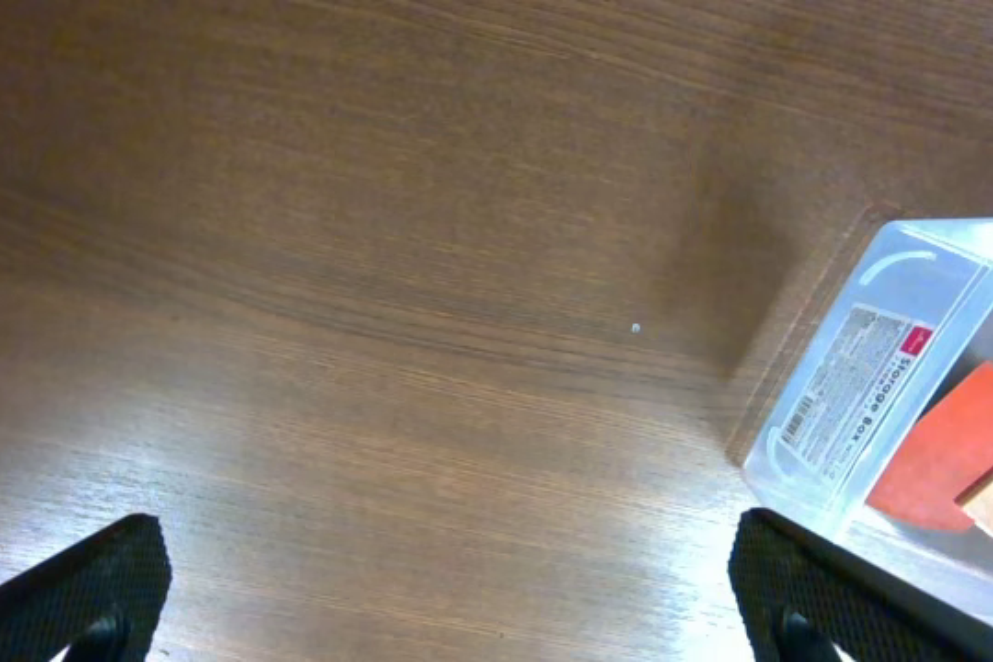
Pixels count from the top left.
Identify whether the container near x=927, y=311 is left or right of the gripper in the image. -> Right, no doubt.
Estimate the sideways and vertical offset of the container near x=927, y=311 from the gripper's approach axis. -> Go 20.2 centimetres right and 3.0 centimetres down.
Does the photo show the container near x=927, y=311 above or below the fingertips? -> The container near x=927, y=311 appears above the fingertips in the photo.
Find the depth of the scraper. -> Somewhere near 32.9 centimetres.
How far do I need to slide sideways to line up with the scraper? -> Estimate: 27.8 centimetres right.
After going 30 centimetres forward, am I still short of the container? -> Nope
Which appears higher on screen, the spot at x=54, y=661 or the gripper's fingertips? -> In the photo, the gripper's fingertips appear higher than the spot at x=54, y=661.
